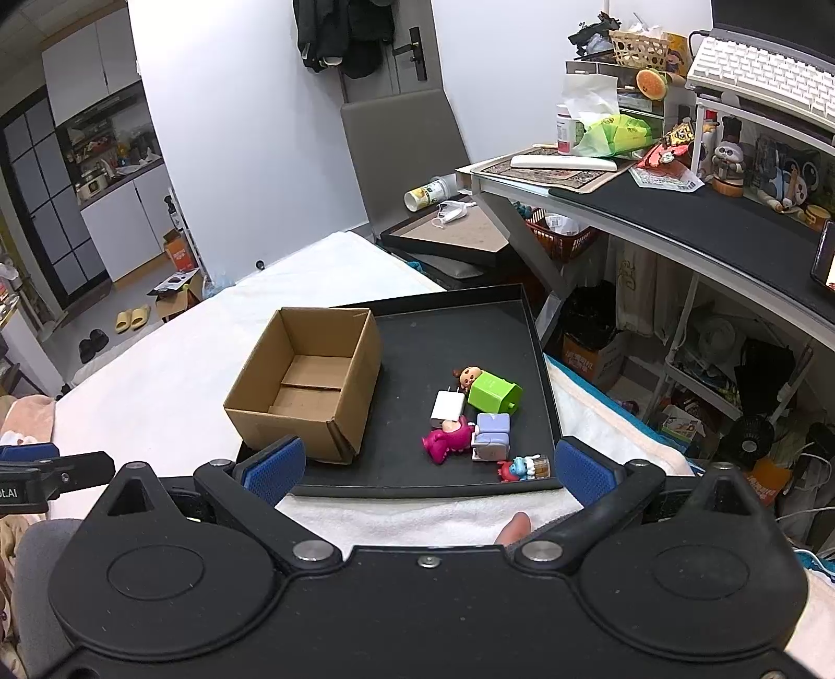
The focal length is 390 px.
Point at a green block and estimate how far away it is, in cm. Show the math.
Position in the image: (492, 392)
Endpoints: (471, 386), (518, 405)
Apparent span = √((518 − 471)² + (405 − 386)²) = 51 px
Actual span ≈ 6.5 cm
Depth = focal length × actual span / apparent span = 390 × 6.5 / 51 = 49.7 cm
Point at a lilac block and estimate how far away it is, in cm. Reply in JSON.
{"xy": [491, 436], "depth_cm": 43.4}
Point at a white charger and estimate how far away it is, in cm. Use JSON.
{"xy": [448, 408], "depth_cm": 50.0}
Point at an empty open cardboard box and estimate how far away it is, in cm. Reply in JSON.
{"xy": [308, 392], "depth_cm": 56.6}
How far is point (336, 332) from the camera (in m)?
0.586
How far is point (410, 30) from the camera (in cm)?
105.0
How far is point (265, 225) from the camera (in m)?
1.758
